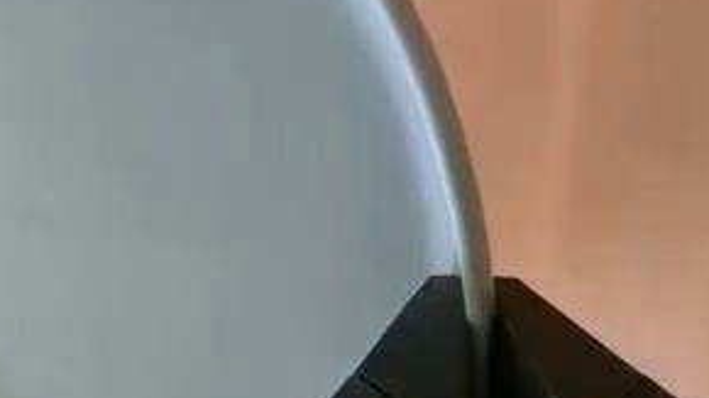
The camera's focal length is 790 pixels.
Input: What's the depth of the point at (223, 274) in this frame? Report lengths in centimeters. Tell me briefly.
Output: The point at (223, 274) has a depth from the camera of 13 cm.
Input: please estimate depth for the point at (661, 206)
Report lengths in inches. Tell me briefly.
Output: Relative to the camera, the point at (661, 206) sits at a depth of 9 in.
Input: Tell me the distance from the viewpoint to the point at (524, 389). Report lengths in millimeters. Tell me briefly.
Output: The distance from the camera to the point at (524, 389) is 80 mm.
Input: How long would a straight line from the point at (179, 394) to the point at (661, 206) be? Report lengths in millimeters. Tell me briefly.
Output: The distance from the point at (179, 394) to the point at (661, 206) is 143 mm.
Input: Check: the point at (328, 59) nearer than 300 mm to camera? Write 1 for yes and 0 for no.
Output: 1
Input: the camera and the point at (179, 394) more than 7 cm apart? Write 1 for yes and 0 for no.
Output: 1
